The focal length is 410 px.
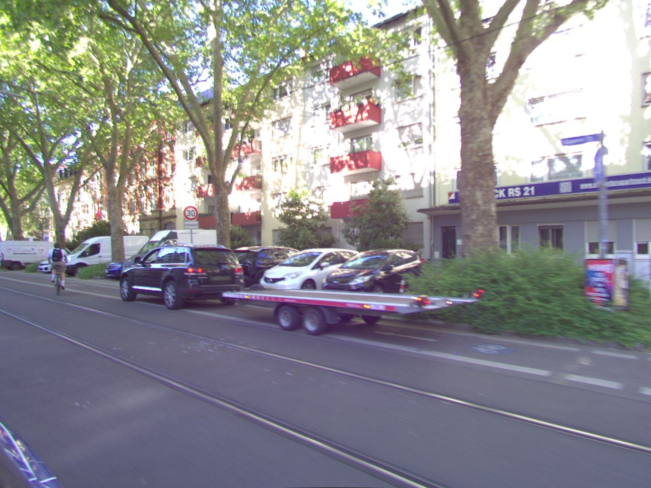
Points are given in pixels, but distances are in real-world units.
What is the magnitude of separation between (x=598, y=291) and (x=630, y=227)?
1200cm

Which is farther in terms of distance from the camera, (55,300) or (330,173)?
(330,173)

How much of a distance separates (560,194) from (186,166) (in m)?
33.9

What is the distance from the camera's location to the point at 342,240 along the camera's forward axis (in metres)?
27.0

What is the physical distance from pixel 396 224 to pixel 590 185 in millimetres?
8686

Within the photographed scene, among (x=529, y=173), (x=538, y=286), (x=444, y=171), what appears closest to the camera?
(x=538, y=286)

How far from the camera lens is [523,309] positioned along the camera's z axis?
7.38 metres

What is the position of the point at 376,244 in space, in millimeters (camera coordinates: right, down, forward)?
(2631, 32, 20913)

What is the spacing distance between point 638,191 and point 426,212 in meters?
9.91

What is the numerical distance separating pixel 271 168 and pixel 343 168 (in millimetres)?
8480

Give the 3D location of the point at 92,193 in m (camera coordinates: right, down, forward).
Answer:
(-31.73, -6.74, 56.34)

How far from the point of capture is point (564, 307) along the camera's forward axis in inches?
276

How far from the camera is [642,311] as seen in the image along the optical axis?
22.9 ft

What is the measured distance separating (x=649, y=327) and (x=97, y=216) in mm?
53097

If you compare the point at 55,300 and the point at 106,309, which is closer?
the point at 106,309

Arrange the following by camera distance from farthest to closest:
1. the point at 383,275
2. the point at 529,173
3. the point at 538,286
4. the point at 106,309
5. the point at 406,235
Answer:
the point at 406,235, the point at 529,173, the point at 106,309, the point at 383,275, the point at 538,286

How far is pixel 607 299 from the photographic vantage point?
6975 mm

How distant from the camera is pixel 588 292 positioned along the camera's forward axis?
7.44 metres

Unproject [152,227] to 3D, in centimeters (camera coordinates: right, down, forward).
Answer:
(-1872, -176, 4464)

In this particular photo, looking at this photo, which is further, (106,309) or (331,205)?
(331,205)

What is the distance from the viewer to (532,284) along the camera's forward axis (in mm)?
7629

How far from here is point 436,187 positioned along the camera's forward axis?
22.3 metres

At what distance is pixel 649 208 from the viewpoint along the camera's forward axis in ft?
51.9
